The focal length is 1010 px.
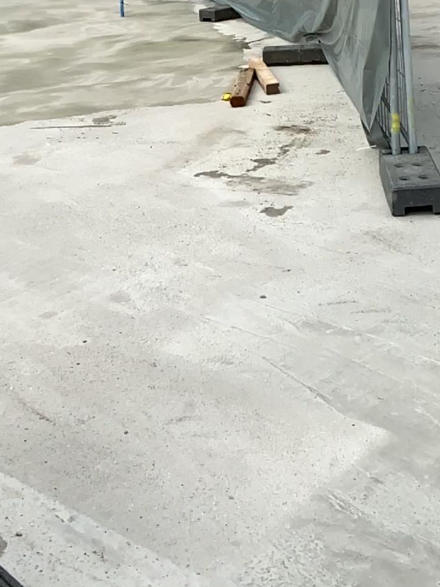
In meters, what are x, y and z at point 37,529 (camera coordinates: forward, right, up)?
(2.64, -0.46, -0.60)

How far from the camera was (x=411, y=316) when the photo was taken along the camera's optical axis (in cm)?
367

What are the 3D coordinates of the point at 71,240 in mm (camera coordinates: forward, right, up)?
(4513, -669, 234)

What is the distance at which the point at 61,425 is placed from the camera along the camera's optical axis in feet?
10.2

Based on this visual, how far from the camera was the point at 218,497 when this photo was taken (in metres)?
2.73

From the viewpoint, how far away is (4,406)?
322 cm

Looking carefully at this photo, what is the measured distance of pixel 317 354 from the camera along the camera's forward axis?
3448mm

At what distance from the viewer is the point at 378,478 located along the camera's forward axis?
2.77 meters

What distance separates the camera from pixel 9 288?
4.08 m

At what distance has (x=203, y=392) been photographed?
3.25 metres

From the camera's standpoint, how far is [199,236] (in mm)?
4512
